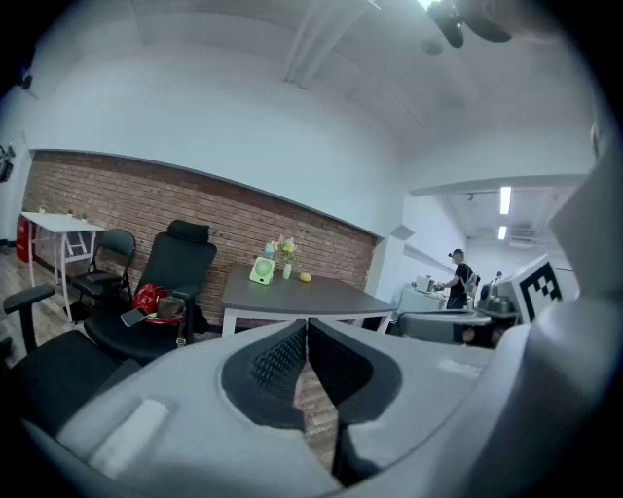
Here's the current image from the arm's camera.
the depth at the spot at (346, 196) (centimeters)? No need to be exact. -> Approximately 155 cm
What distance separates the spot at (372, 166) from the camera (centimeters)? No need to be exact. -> Approximately 170 cm
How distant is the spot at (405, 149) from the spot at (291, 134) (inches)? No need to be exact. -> Approximately 77 in
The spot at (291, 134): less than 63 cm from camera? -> No
